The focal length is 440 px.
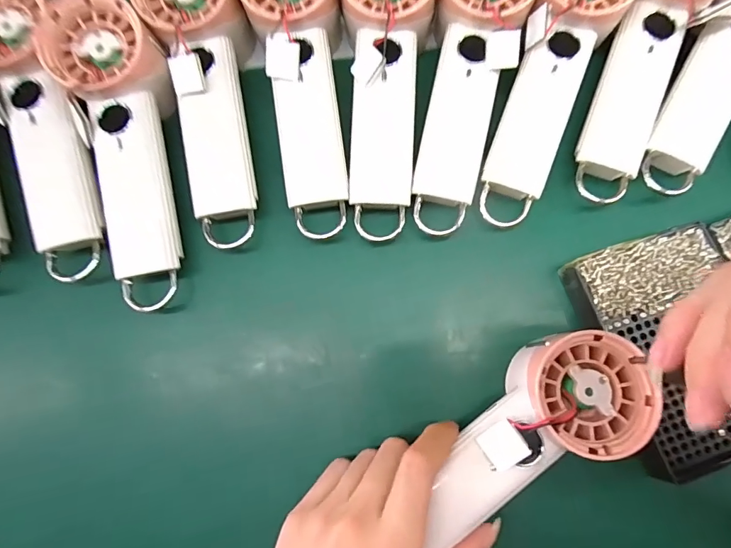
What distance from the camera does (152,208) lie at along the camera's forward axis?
284mm

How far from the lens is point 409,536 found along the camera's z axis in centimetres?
19.6

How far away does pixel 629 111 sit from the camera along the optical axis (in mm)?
280

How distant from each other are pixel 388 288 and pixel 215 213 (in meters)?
0.12

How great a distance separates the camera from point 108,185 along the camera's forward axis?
0.940 feet

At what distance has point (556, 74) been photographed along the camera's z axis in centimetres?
27.6

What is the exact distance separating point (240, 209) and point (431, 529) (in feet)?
0.71

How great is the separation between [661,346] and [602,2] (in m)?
0.24

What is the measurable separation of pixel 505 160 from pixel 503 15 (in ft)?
0.30

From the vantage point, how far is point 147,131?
289 mm

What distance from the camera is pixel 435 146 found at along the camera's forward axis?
28.8 centimetres

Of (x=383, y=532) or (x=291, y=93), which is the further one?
(x=291, y=93)

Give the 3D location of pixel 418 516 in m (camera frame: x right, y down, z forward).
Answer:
(0.025, 0.112, 0.201)

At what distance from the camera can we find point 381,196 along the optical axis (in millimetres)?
285

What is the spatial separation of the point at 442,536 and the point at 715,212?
0.881ft

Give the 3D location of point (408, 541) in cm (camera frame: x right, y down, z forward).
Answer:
(2.0, 12.0, 19.5)

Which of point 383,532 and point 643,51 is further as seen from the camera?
point 643,51

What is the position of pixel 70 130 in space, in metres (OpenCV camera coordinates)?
(-0.191, -0.094, 0.292)

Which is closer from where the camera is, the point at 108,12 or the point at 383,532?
the point at 383,532

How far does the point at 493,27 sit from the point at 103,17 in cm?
24.6

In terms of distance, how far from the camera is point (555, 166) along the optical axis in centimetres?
28.8
